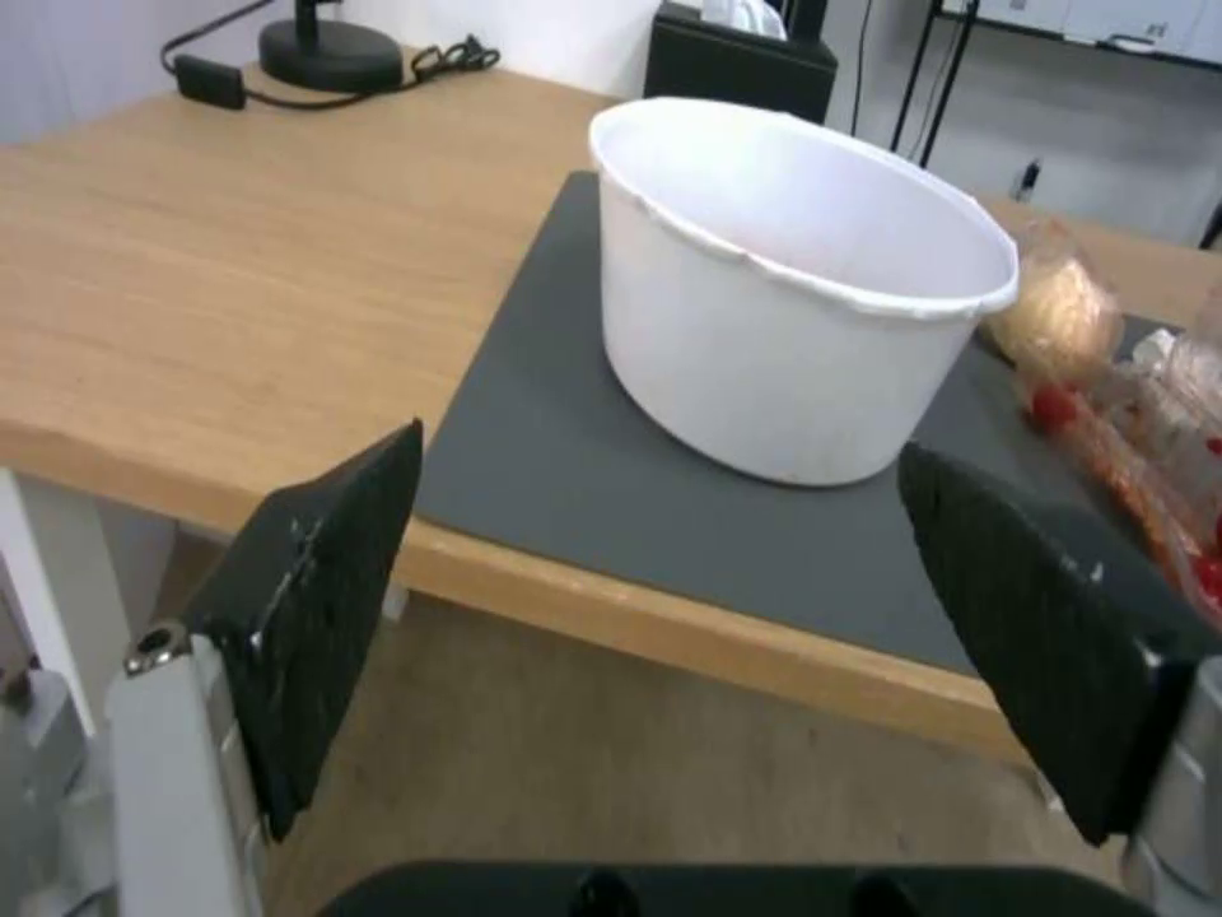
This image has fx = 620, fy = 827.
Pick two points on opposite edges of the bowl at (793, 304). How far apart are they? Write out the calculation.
Physical span ≈ 18.2 cm
Edges: (600, 230), (953, 365)
Span in pixels = √((953 - 600)² + (365 - 230)²) = 378 px
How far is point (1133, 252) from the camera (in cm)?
73.5
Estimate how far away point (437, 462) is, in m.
0.296
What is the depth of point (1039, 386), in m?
0.401
